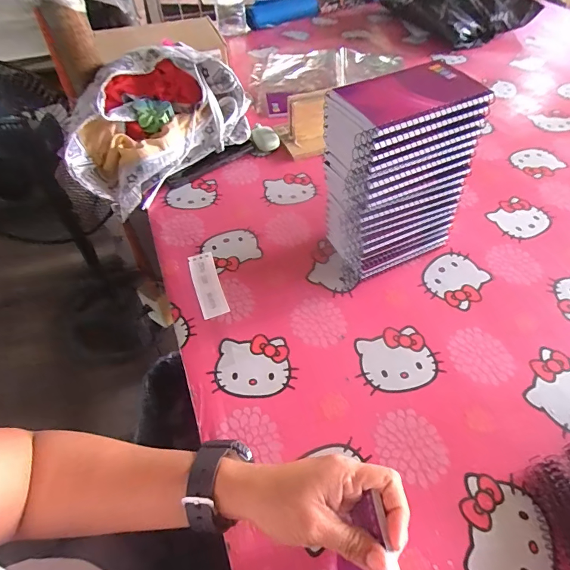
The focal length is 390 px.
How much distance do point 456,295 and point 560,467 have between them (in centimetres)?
20.0

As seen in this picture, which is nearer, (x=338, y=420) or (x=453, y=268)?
(x=338, y=420)

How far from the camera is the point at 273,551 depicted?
318 mm

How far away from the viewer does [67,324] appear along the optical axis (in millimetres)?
1435

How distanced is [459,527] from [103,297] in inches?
56.44

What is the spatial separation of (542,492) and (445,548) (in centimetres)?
9.8

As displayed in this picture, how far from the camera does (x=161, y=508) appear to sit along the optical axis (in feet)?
0.964

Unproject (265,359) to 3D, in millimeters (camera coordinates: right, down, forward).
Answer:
(-21, 81, 427)

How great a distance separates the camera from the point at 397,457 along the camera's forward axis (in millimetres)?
356

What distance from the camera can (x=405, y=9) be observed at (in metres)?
1.039

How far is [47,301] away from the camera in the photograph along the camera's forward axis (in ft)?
4.888

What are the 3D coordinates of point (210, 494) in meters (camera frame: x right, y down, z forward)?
(-0.054, 0.152, 0.283)

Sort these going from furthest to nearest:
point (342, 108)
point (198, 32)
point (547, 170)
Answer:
point (198, 32) → point (547, 170) → point (342, 108)

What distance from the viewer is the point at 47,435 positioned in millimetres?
344

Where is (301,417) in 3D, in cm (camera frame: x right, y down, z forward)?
(1.6, 13.0, 38.3)

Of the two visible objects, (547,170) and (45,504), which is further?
(547,170)

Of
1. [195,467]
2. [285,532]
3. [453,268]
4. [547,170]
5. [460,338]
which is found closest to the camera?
[285,532]

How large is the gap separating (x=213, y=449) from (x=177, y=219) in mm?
367

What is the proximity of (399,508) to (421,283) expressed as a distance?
28.6 cm

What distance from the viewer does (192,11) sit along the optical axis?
122.1 cm

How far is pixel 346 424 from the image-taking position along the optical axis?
0.377m

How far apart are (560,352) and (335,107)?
348 millimetres

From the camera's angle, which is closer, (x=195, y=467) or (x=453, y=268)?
(x=195, y=467)
